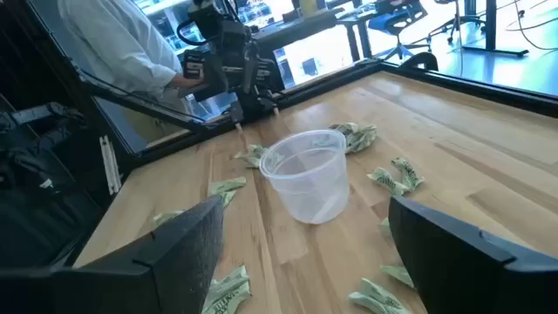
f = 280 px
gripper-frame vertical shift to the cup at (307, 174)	down: 6.3 cm
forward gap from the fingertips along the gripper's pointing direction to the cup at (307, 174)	17.2 cm
